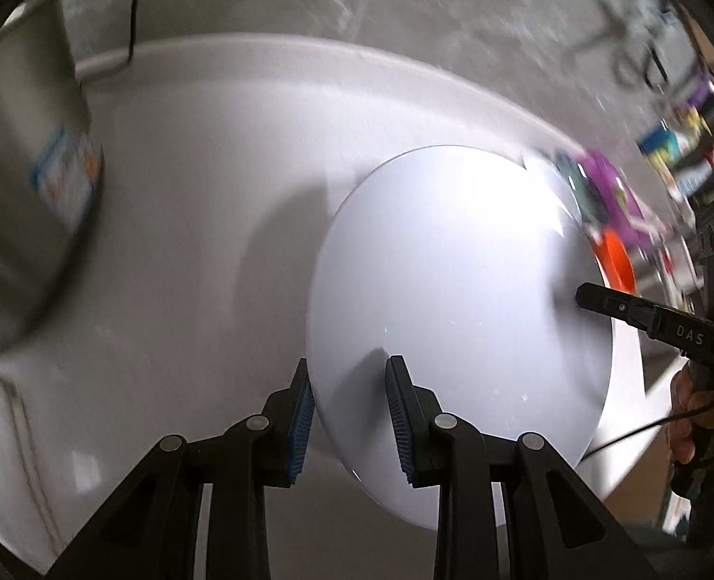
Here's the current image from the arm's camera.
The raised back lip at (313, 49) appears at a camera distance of 11.9 in.
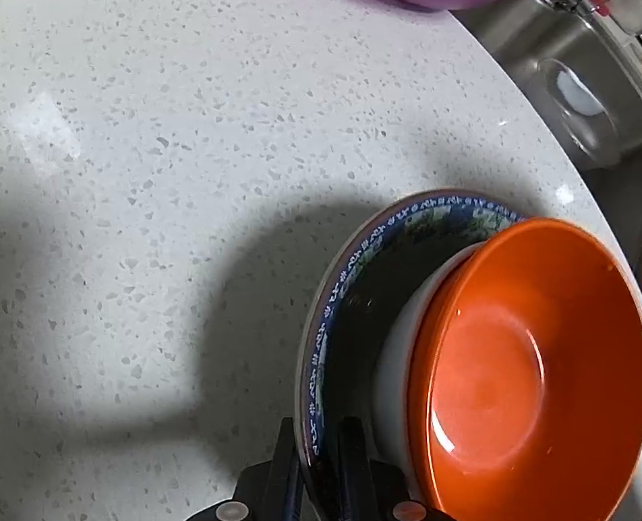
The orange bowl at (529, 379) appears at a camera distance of 5.9 in.
